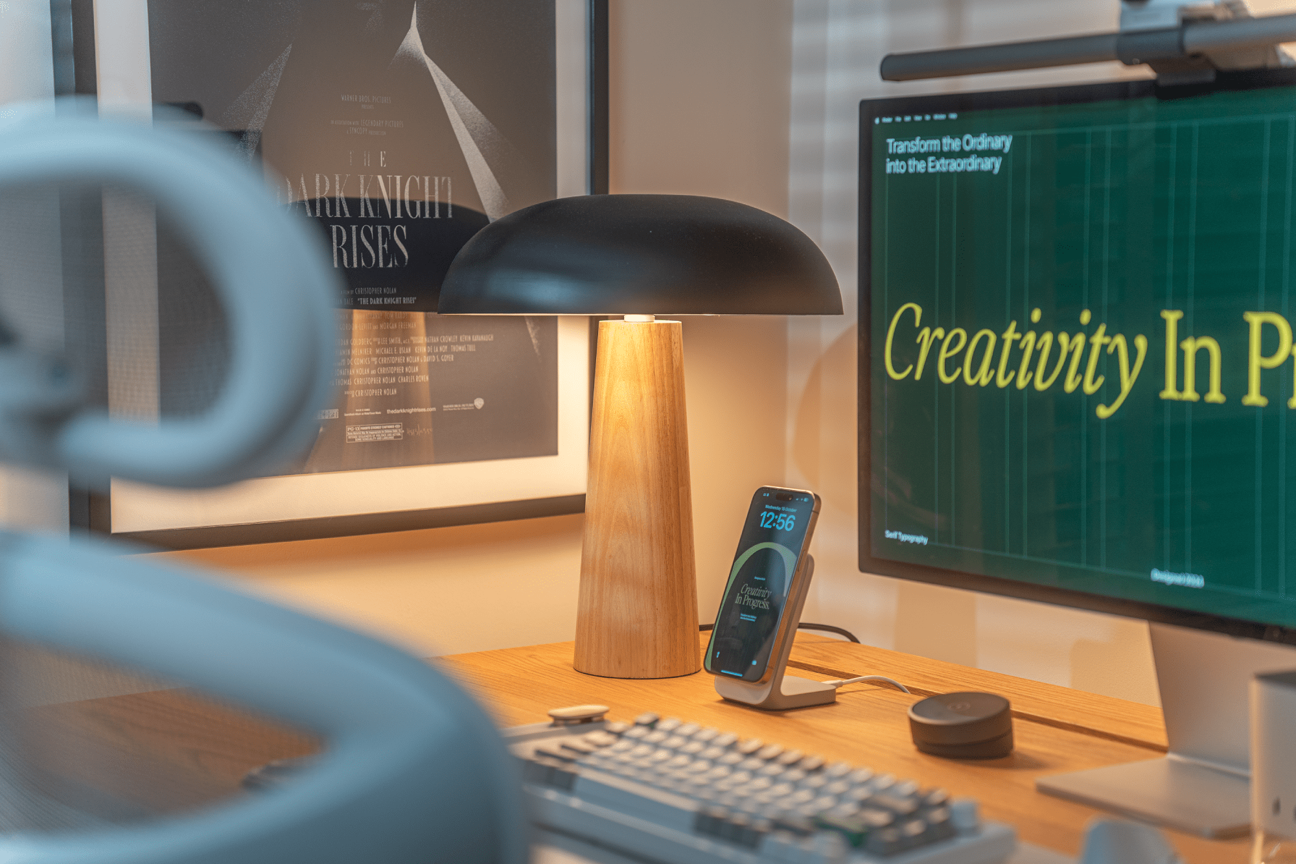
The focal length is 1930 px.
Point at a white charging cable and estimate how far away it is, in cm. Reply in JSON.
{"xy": [868, 678], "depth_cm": 149.5}
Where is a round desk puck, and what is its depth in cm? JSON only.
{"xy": [961, 725], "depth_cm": 129.9}
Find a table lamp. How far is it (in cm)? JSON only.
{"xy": [639, 382], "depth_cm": 150.3}
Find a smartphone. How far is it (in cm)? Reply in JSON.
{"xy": [762, 585], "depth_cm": 144.6}
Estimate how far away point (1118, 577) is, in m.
1.288
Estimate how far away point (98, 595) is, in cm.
75.3
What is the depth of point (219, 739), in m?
0.759
